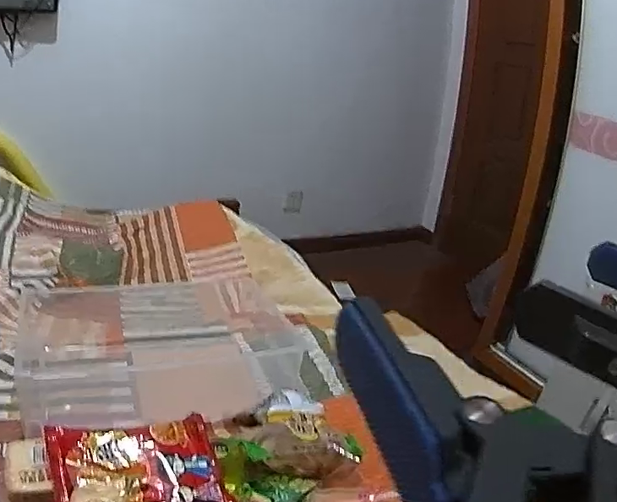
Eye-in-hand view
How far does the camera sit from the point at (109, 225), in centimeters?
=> 100 cm.
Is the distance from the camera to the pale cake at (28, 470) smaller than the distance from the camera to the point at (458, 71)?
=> Yes.
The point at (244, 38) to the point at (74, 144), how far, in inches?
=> Estimated: 30 in.
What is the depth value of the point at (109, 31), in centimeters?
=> Its depth is about 157 cm.
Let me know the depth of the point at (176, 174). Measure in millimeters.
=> It's 1927 mm away.
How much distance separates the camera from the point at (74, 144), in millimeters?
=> About 1669 mm.
